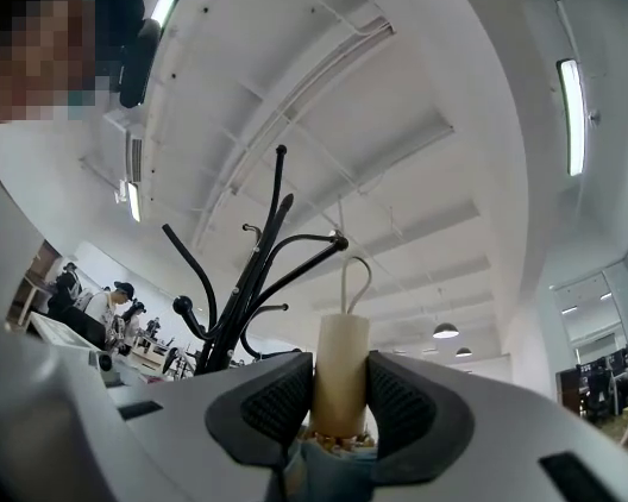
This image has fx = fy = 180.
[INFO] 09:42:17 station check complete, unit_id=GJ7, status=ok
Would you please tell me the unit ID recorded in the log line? GJ7
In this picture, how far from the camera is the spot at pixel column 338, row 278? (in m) 4.32 meters, roughly.
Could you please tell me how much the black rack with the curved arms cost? Can't tell from the photo.
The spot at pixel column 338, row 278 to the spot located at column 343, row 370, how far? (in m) Somewhere around 4.31 meters.
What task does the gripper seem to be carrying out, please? Holding or moving a cream cylindrical object with a loop.
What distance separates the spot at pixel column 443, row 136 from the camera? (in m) I'd say 1.53 meters.
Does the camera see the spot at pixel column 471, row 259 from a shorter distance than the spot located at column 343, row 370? No.
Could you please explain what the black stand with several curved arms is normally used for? It is normally used for hanging things such as coats, hats or bags.
